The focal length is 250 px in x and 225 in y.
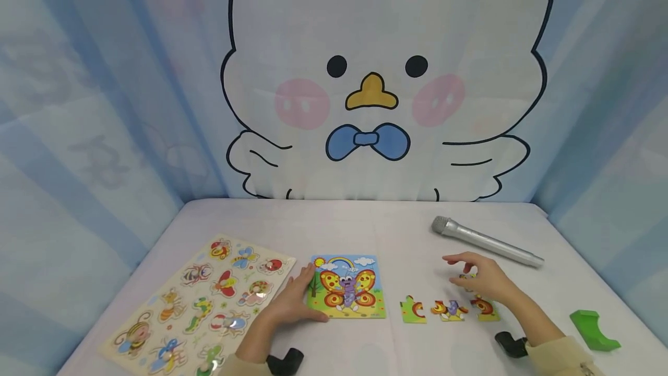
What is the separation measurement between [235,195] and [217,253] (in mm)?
199

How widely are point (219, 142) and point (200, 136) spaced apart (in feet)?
0.165

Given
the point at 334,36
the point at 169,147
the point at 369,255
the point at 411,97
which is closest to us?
the point at 334,36

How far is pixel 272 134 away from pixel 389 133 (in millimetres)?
279

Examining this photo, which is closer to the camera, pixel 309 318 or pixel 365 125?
pixel 309 318

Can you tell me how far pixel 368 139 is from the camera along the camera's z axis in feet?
2.054

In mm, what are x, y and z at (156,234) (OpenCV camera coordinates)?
(-421, 116, 607)

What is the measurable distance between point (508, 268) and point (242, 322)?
1.810ft

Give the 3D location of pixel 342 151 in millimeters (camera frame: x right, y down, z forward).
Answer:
(26, -106, 628)

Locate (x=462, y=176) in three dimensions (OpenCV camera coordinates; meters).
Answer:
(0.349, -0.040, 0.675)

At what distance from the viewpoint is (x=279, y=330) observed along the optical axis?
44.9 cm

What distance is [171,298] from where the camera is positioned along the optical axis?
49.2 centimetres

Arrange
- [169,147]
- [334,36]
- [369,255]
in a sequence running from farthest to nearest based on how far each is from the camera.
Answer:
[169,147]
[369,255]
[334,36]

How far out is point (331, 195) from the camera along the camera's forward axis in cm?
73.2

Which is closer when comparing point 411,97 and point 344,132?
point 411,97

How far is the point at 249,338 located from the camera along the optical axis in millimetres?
380

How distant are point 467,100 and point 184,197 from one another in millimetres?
775

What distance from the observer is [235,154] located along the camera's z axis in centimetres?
66.5

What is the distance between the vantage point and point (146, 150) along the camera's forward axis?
1.854 feet

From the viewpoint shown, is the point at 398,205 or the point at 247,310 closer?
the point at 247,310

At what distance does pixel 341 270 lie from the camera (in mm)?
549

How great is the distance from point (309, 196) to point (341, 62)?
40.4cm

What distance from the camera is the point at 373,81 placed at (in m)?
0.536
